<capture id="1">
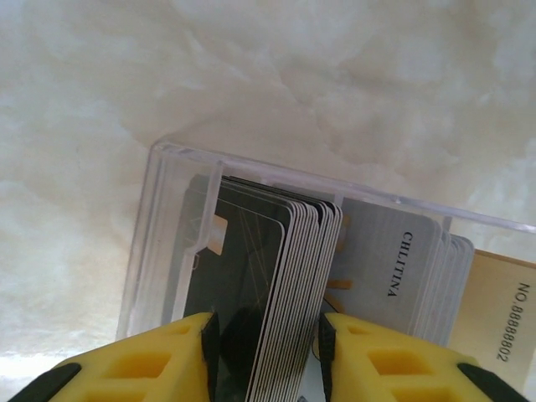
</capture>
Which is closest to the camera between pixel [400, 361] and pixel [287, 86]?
Pretty sure it's pixel [400, 361].
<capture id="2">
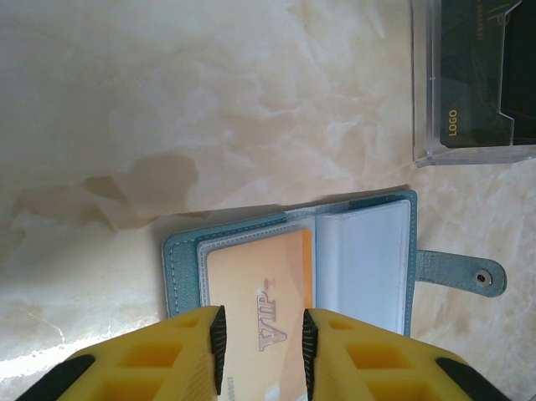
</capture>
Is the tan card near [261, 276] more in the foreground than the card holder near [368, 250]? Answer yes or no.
yes
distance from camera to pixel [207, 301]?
The camera is 13.1 cm from pixel [207, 301].
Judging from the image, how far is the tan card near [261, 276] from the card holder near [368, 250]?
I get 6.7 cm.
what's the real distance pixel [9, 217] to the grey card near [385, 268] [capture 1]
Close to 12.2 cm.
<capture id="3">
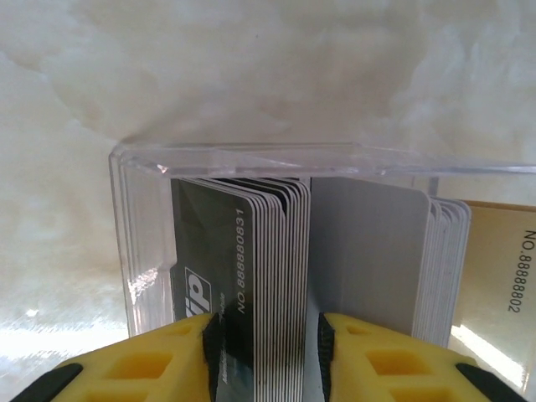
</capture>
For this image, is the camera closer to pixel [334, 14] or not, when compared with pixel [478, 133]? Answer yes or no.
yes
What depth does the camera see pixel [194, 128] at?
Estimated at 11.9 cm.
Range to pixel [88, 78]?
Its depth is about 10.6 cm.
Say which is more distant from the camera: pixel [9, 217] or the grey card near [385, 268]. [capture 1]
Pixel [9, 217] is further away.
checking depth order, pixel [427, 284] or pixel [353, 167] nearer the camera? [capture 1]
Pixel [427, 284] is the nearer one.
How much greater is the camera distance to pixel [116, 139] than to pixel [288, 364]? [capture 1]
Just about 2.8 cm.
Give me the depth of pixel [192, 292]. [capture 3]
The camera is 10.1 cm from pixel [192, 292].
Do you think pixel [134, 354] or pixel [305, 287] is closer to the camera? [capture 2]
Going with pixel [134, 354].
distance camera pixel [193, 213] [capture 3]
Depth: 9.4 cm.
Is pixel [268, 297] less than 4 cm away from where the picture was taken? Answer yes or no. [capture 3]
no
